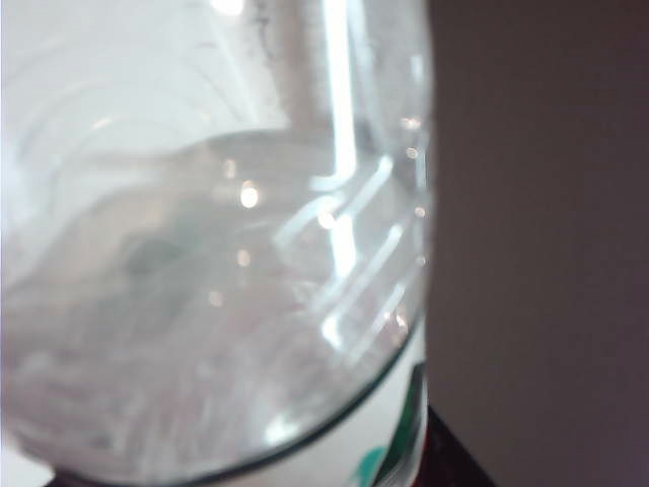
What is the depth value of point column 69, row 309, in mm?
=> About 297 millimeters
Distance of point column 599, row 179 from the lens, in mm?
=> About 323 millimeters
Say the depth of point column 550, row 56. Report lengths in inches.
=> About 13.4 inches
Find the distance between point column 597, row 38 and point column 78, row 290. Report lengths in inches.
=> About 15.9 inches
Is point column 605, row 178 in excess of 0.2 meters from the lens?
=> Yes
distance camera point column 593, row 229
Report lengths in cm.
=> About 32.0 centimeters
